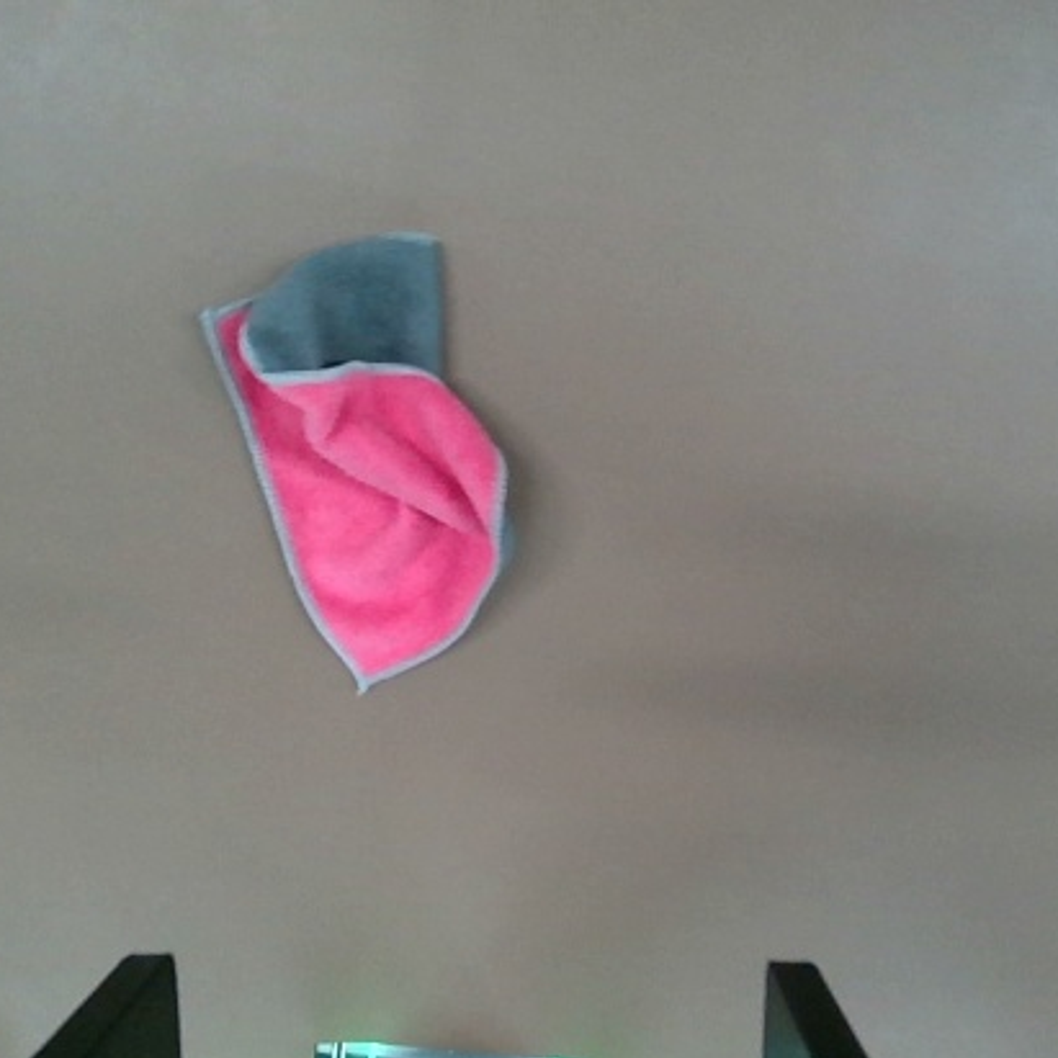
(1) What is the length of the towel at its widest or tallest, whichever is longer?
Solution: 22.3 centimeters
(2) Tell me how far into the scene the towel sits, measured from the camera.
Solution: 51.5 centimeters
